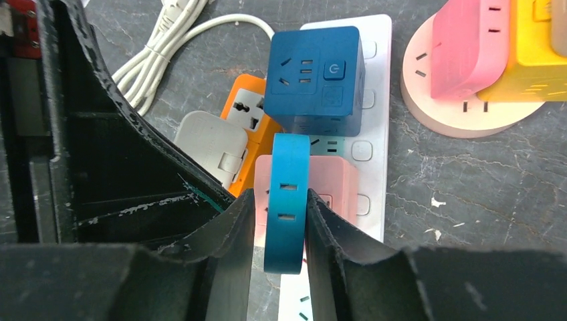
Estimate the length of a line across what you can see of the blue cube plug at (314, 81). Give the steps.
True size ≈ 7.4 cm
Endpoints: (312, 134), (316, 30)
Size in pixels = √((316 - 312)² + (134 - 30)²) = 104 px
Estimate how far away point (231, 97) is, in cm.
27.1
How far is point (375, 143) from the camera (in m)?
0.223
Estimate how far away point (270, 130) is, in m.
0.261
